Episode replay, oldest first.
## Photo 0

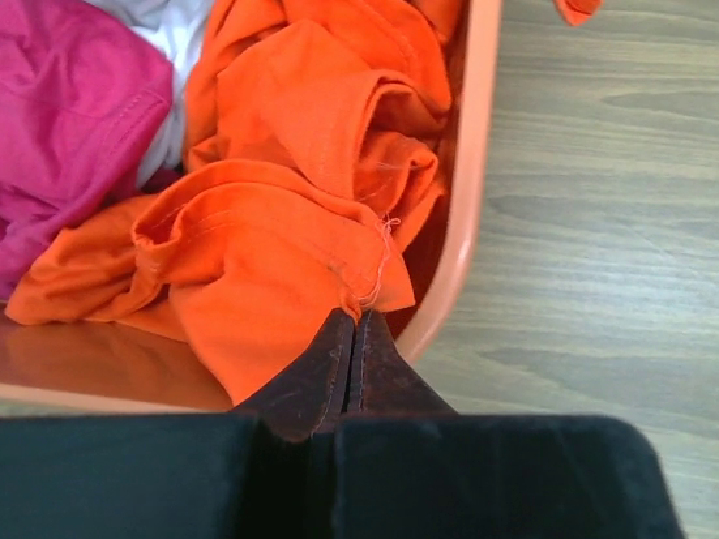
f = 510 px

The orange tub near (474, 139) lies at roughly 147 mm from the camera.
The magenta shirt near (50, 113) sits 249 mm from the camera.
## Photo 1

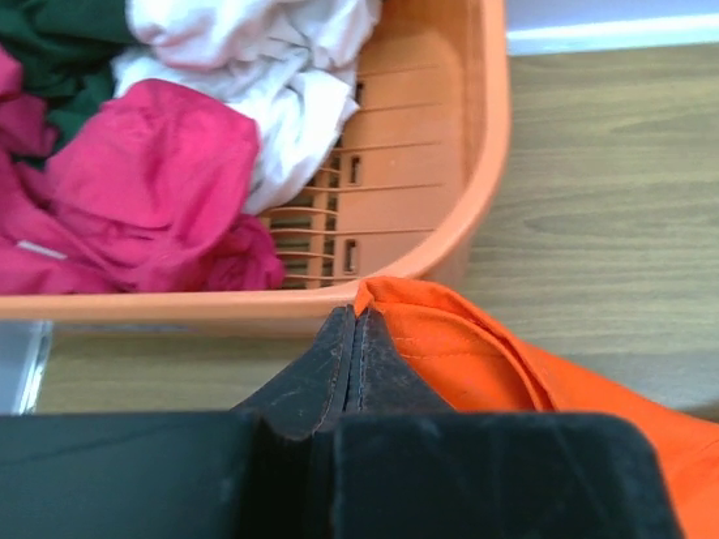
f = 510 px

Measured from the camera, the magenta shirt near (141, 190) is 306 mm away.
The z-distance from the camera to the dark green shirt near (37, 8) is 357 mm.
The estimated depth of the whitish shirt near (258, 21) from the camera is 287 mm.
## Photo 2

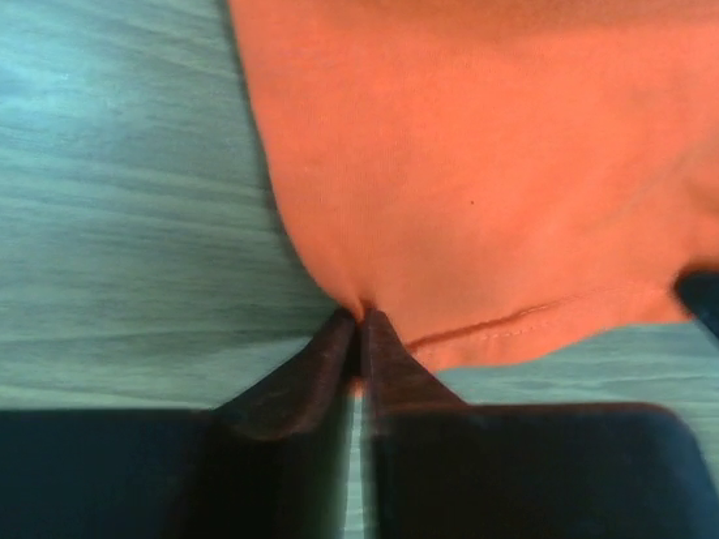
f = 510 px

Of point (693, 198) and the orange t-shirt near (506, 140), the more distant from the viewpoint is point (693, 198).
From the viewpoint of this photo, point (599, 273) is 166 mm away.
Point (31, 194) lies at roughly 110 mm from the camera.
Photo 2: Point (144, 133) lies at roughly 110 mm from the camera.
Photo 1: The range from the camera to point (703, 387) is 289 mm.
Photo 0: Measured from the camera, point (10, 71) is 241 mm away.
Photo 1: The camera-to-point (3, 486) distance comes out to 32 mm.
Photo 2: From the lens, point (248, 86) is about 109 mm away.
